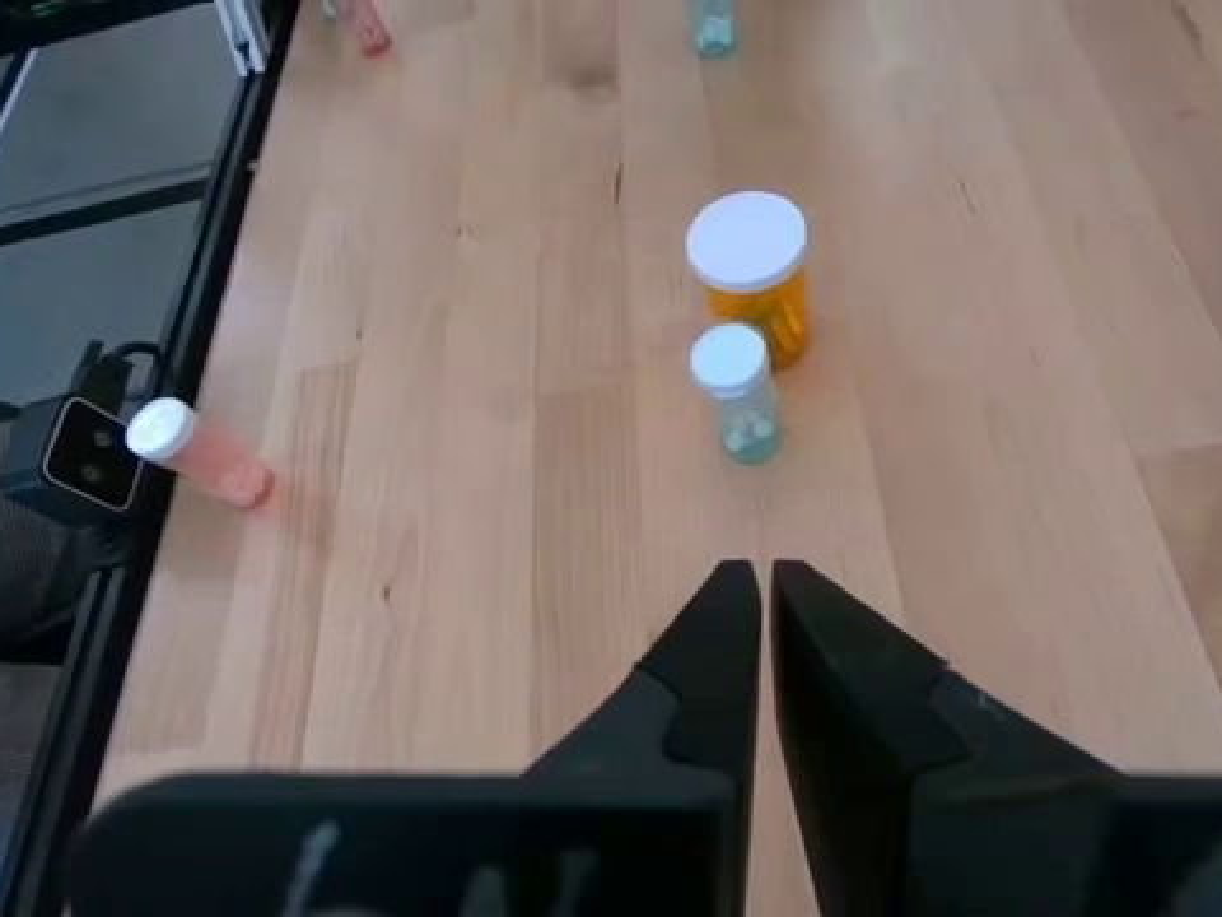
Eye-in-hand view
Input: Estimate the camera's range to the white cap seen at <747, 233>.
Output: About 0.308 meters.
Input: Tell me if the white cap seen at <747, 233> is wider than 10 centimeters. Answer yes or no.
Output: no
